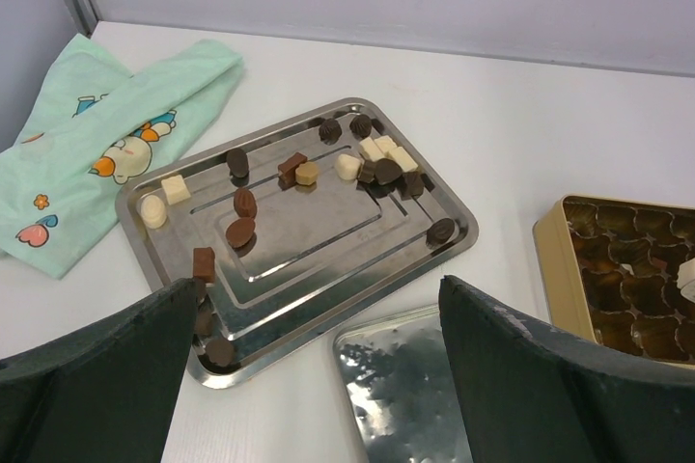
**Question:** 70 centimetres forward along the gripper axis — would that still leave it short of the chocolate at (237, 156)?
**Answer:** No.

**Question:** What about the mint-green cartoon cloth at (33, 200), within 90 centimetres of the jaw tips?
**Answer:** Yes.

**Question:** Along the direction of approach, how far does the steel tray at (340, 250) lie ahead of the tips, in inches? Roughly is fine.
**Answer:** 8 inches.

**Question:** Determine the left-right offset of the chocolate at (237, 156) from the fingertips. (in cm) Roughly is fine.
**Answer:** Left 9 centimetres.

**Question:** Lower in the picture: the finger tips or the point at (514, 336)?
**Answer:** The point at (514, 336).

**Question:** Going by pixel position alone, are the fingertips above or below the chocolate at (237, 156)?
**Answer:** Below.

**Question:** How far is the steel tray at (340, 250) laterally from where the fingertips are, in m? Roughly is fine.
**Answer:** Right 0.02 metres.

